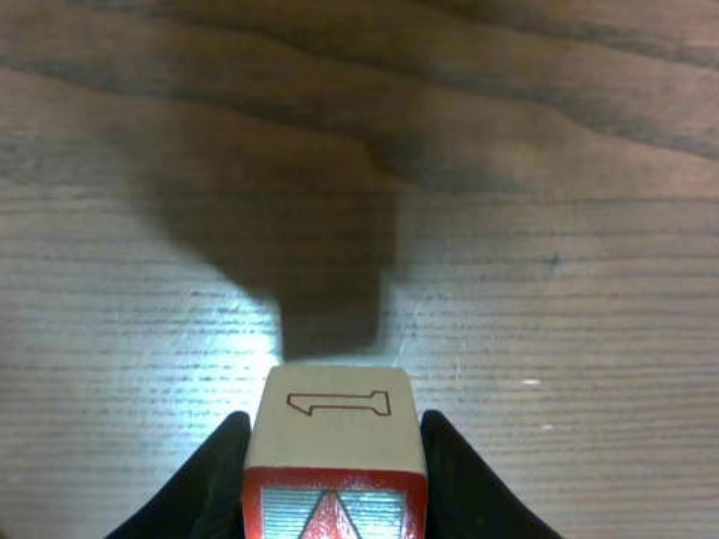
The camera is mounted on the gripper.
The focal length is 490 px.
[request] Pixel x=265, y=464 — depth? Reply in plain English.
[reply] In camera coordinates, pixel x=265, y=464 has a depth of 7.4cm.
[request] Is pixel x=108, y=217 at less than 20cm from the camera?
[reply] yes
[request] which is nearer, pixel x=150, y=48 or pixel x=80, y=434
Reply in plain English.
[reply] Of pixel x=150, y=48 and pixel x=80, y=434, the shallower in depth is pixel x=150, y=48.
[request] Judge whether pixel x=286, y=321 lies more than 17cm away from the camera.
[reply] no
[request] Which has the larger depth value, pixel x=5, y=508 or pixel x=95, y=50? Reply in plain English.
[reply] When pixel x=5, y=508 and pixel x=95, y=50 are compared by camera distance, the farther is pixel x=5, y=508.
